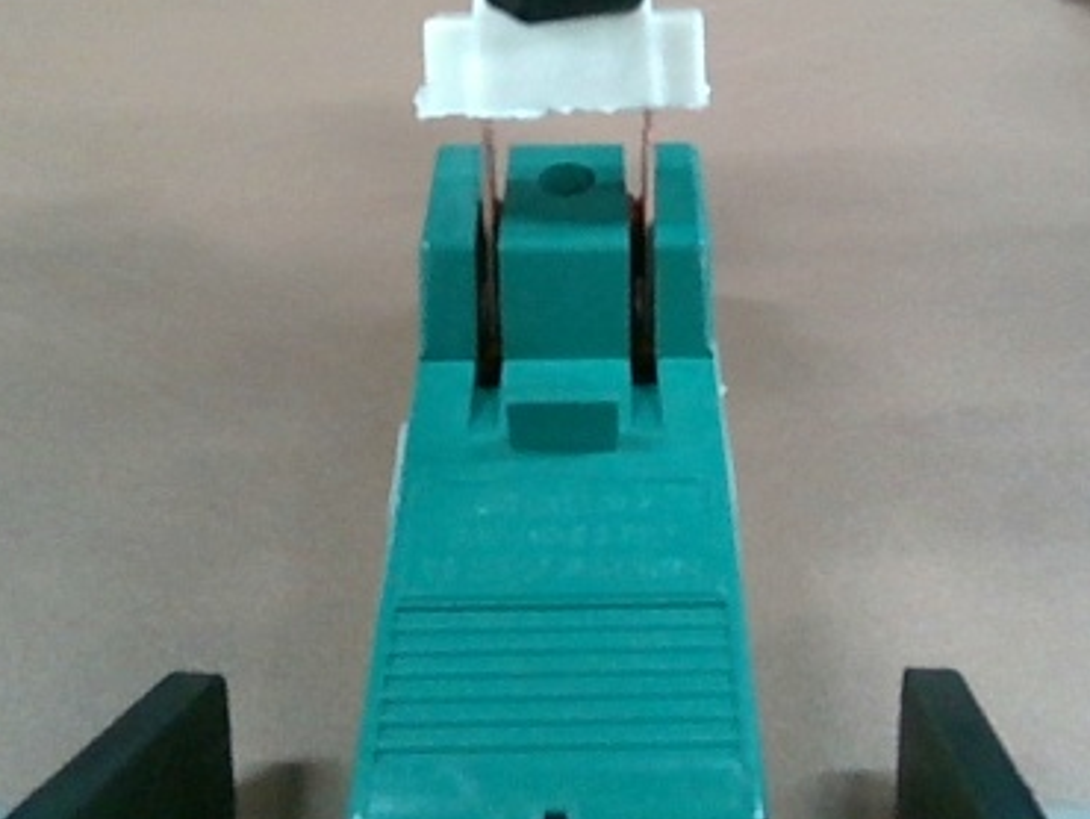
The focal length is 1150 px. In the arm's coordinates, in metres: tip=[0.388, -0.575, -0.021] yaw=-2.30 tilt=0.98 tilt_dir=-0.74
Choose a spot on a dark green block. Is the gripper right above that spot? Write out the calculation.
Dark green block: pixel (558, 590)
Going straight down, the gripper lands at: (559, 736)
Gap right in the image ≈ 0.002 m
Gap up in the image ≈ -0.005 m (measured parallel to the ground, though from here the point appears above the landing spot)
Image right, in the arm's axes = (cos(yaw), sin(yaw)) = (cos(-2.30), sin(-2.30)) = (-0.666, -0.746)
Image up, in the arm's axes = (-sin(yaw), cos(yaw)) = (0.746, -0.666)
Move = gap right × image right + gap up × image up = 0.002 × (-0.666, -0.746) + (-0.005) × (0.746, -0.666) = (-0.005, 0.002) m
Target = tip + move = (0.388, -0.575) + (-0.005, 0.002) = (0.383, -0.573) m
Length of the move = √((-0.005)² + 0.002²) = 0.005 m
Lined up (within 0.02 m)? 0.005 < 0.02, so yes
